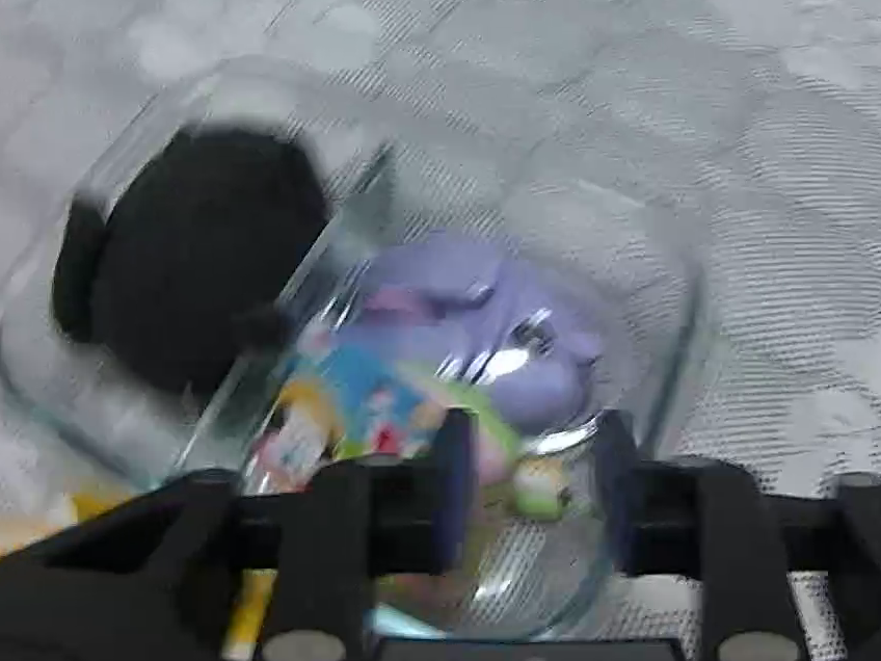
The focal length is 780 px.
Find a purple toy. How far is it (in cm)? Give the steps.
Position in the image: (462, 307)
Endpoints: (368, 264), (590, 381)
Size in pixels = √((590 − 368)² + (381 − 264)²) = 251 px
True size ≈ 8.1 cm
Depth = focal length × true size / size in pixels = 780 × 8.1 / 251 = 25.2 cm
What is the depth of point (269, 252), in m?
0.209
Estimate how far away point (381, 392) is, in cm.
20.0
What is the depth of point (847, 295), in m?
0.278
